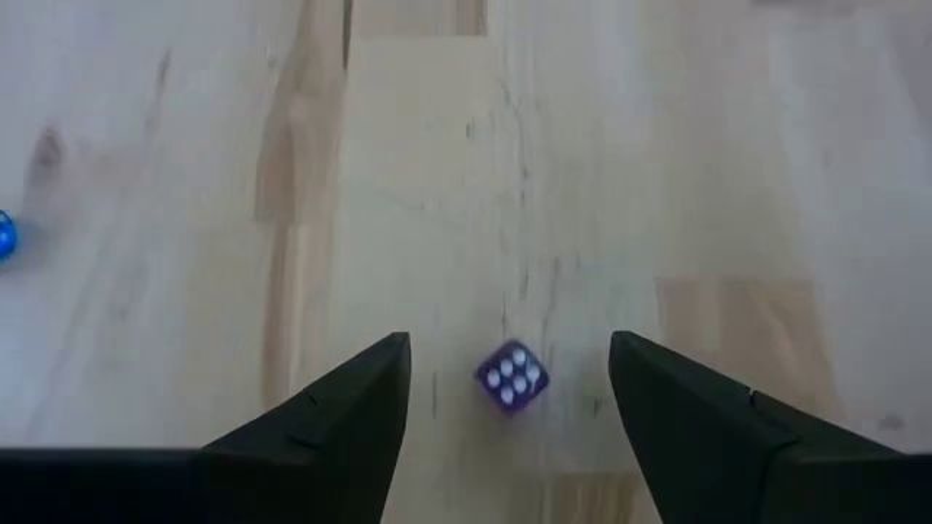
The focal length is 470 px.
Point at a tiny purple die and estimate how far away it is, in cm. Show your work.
Location: (508, 380)
Edge pixels: (493, 352), (532, 400)
Span in the image = √((532 - 493)² + (400 - 352)²) = 62 px
Actual span ≈ 1.5 cm
Depth = focal length × actual span / span in the image = 470 × 1.5 / 62 = 11.4 cm
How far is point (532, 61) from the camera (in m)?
0.146
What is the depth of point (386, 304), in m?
0.124
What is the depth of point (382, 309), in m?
0.123
